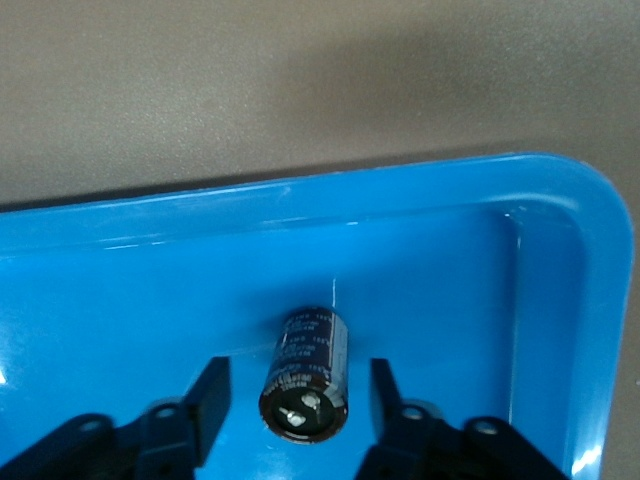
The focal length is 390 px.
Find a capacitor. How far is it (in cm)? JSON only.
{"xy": [303, 405], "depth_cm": 12.8}
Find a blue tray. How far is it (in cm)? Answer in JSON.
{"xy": [476, 274], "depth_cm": 16.0}
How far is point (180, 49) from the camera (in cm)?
14.0
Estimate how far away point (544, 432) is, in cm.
16.1
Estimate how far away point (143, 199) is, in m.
0.126
